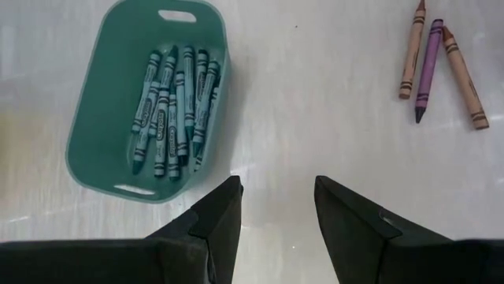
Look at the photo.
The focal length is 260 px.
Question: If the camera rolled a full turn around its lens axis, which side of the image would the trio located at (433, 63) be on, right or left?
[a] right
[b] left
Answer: a

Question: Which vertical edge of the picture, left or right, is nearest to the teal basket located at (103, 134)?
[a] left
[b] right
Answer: a

